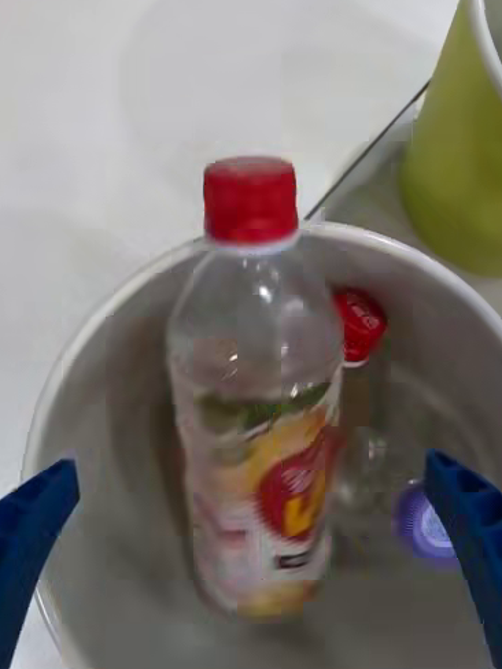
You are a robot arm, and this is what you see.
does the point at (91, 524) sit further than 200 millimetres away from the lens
Yes
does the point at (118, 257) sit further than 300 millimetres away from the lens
Yes
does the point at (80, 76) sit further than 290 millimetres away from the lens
Yes
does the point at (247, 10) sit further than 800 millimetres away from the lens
No
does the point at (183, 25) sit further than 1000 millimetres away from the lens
No
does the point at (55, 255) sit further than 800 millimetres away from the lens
No
